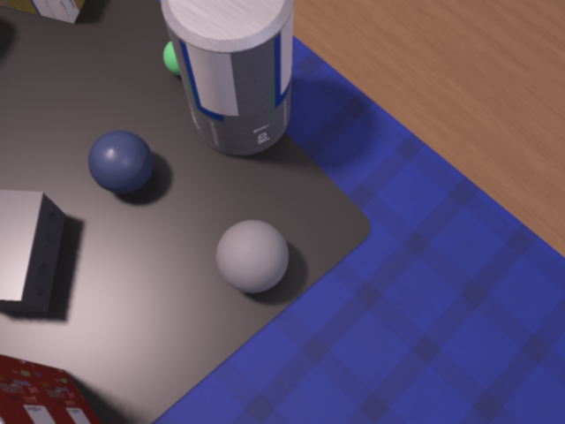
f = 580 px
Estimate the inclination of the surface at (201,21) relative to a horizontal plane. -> Approx. 0 deg.
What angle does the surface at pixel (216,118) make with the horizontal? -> Approx. 90 deg.
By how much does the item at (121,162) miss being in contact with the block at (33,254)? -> Approx. 0.03 m.
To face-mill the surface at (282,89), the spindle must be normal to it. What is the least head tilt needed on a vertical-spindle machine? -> Approx. 90 deg.
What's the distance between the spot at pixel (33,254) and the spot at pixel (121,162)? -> Approx. 0.07 m.
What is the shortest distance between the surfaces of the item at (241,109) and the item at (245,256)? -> Approx. 0.05 m.
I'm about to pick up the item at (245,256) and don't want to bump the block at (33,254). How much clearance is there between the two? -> Approx. 0.10 m.
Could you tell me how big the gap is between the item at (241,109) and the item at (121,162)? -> Approx. 0.03 m.
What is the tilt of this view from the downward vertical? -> Approx. 20 deg.
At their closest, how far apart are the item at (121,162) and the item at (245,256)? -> Approx. 0.06 m.
